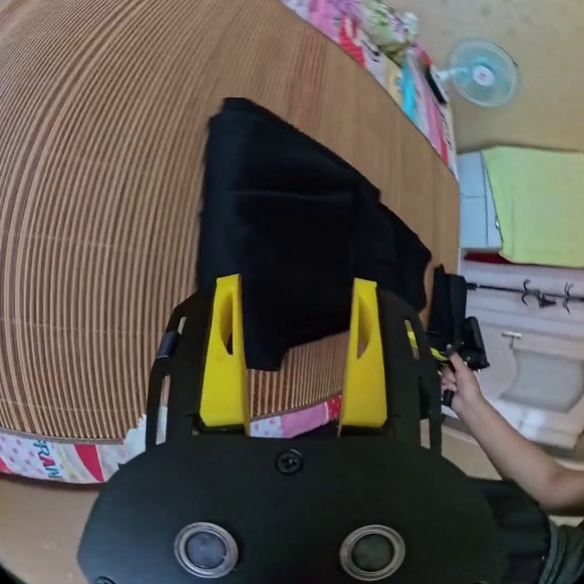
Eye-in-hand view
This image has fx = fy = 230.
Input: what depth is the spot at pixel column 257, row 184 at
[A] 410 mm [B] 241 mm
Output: [B]
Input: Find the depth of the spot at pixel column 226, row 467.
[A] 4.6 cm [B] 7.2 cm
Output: [A]
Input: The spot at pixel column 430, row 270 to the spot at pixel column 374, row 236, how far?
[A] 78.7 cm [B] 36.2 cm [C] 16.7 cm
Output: [B]
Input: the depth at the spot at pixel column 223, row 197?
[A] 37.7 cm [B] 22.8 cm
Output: [B]
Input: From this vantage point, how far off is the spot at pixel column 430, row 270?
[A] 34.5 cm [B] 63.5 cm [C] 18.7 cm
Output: [B]
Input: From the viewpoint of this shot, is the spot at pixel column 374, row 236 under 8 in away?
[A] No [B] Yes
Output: [A]
